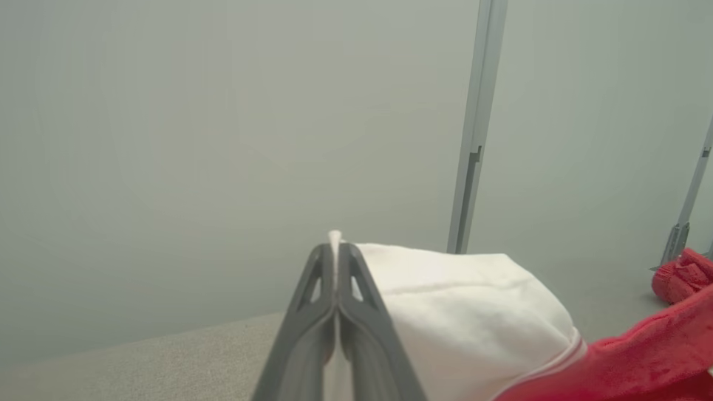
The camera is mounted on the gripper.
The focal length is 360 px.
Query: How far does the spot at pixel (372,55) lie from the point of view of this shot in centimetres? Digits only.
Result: 64.2
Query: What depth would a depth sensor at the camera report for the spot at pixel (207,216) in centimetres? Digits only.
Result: 58.6
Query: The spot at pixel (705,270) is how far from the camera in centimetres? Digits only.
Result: 39.0
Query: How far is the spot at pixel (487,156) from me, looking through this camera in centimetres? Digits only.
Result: 81.2
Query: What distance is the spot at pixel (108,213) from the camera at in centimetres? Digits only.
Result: 52.2
